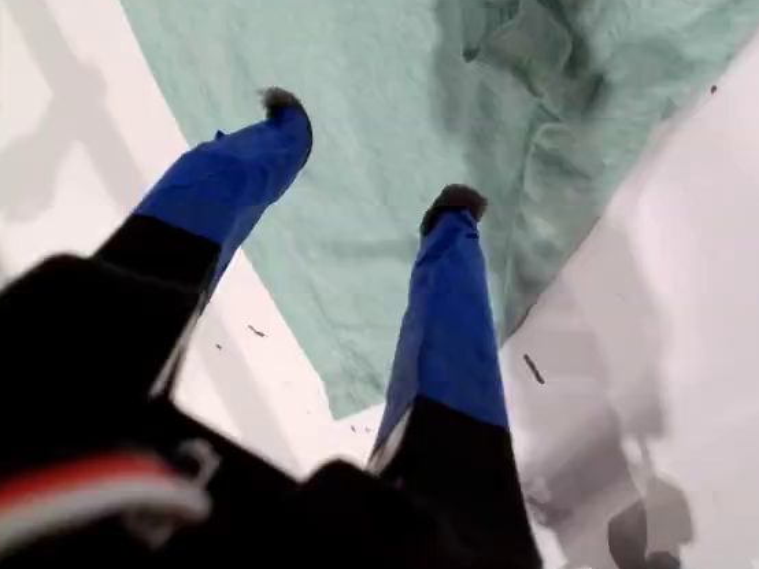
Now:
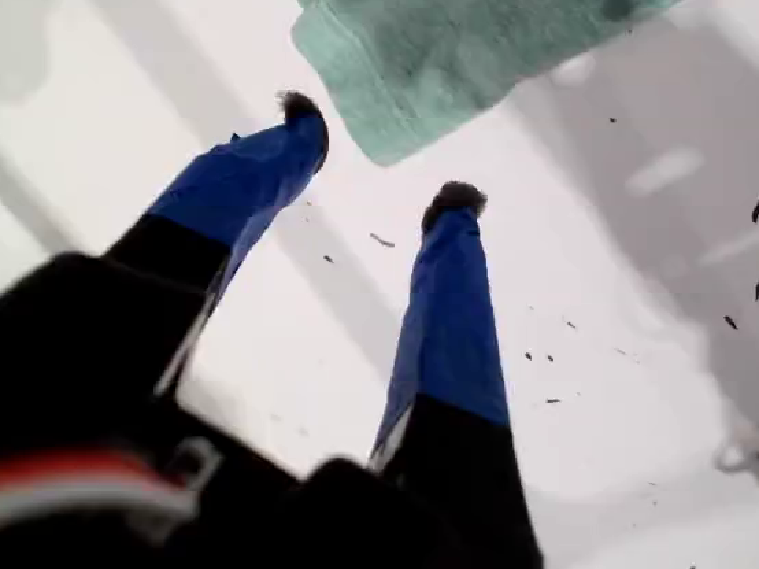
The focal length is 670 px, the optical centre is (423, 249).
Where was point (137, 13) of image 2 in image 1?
[113, 148]
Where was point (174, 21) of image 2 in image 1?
[136, 154]
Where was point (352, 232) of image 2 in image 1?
[231, 301]
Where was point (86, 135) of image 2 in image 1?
[58, 227]
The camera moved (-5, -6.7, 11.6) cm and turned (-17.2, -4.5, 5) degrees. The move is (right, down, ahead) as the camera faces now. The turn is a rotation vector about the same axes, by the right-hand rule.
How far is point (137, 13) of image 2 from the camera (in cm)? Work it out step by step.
Same point in image 1: (113, 148)
Lens distortion: small
With the camera's turn undone = (113, 148) rotated by (17.2, 4.5, -5) degrees = (134, -38)
Shift in y = -38 - 13 = -51 px
Pixels from centre = -38 - 249 = -287 px
Depth = (focal length * move down - pixels from centre * move ahead) / shift = (670 * (-6.7) - (-287) * 11.6) / (-51) = (-4489 - (-3329.2)) / (-51) = -1159.8 / (-51) = 22.7 cm
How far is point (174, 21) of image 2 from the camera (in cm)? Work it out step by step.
Same point in image 1: (136, 154)
Lens distortion: small
With the camera's turn undone = (136, 154) rotated by (17.2, 4.5, -5) degrees = (158, -34)
Shift in y = -34 - 21 = -55 px
Pixels from centre = -34 - 249 = -283 px
Depth = (focal length * move down - pixels from centre * move ahead) / shift = (670 * (-6.7) - (-283) * 11.6) / (-55) = (-4489 - (-3282.8)) / (-55) = -1206.2 / (-55) = 21.9 cm
